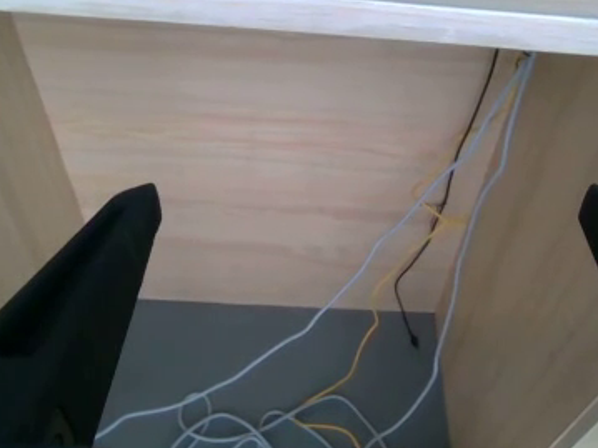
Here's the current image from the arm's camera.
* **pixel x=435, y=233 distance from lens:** 106 cm
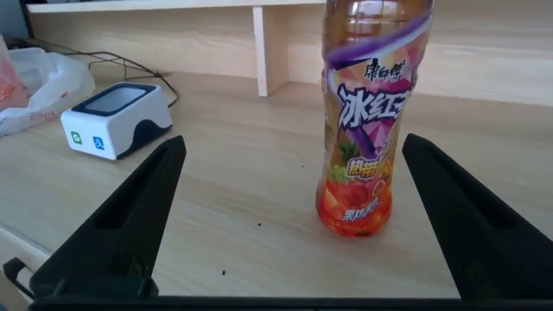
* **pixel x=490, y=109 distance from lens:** 43 cm
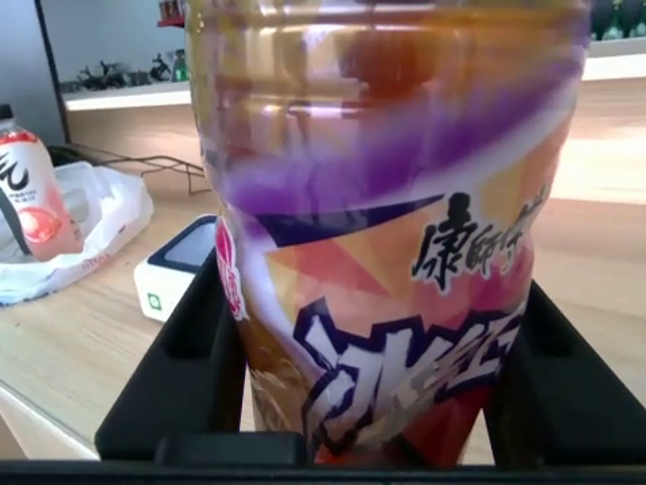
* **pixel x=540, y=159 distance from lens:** 6 cm
